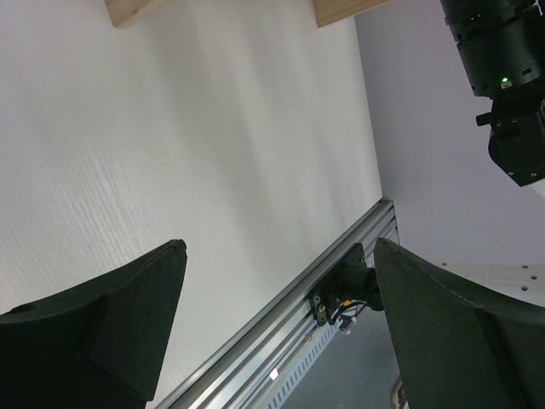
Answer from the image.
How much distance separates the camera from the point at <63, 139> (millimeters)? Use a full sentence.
The estimated depth of the point at <63, 139> from the camera is 280 millimeters.
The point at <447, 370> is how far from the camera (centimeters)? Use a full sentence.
The depth of the point at <447, 370> is 8.2 centimeters.
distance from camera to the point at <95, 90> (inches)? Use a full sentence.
From the lens, the point at <95, 90> is about 11.8 inches away.
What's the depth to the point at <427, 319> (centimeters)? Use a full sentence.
In this image, the depth of the point at <427, 319> is roughly 9.3 centimeters.
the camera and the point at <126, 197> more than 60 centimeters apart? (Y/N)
N
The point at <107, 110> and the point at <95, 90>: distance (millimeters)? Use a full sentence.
Measured point to point, the point at <107, 110> and the point at <95, 90> are 19 millimeters apart.
